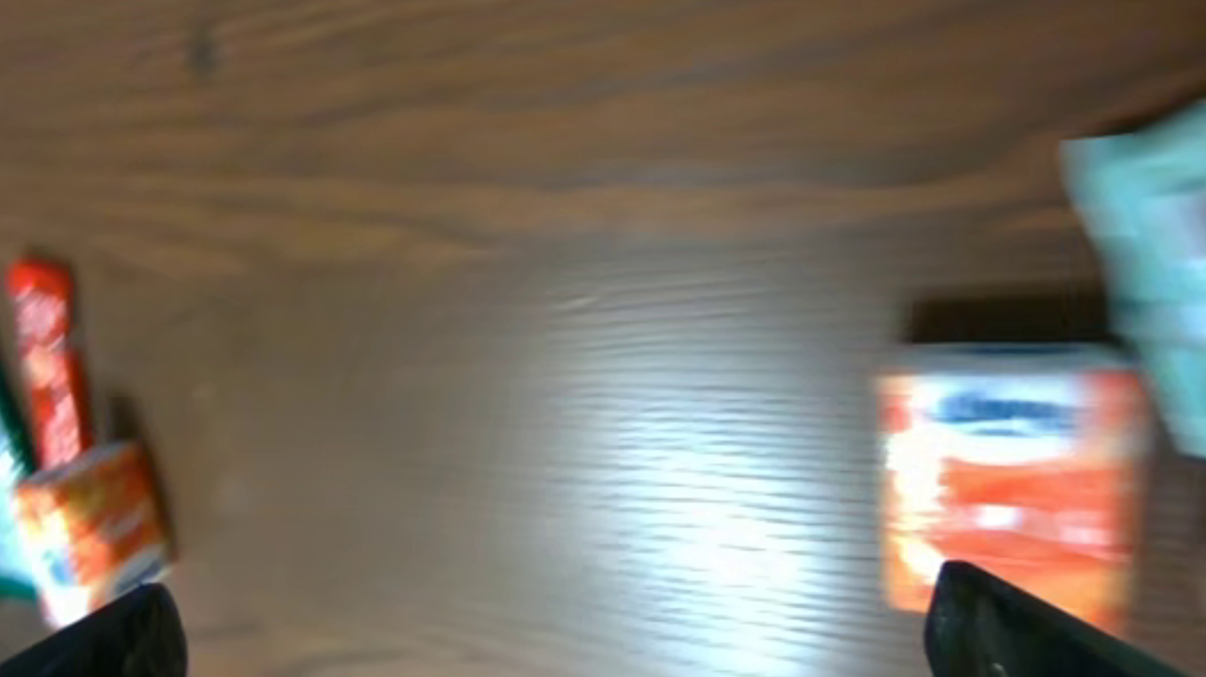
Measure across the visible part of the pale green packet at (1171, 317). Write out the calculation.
Physical size ≈ 7.7 cm
Edge pixels: (1171, 120), (1171, 425)
Apparent size = 425 − 120 = 305 px
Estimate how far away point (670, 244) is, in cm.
22.8
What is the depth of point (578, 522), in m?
0.276
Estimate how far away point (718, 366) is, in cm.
23.4
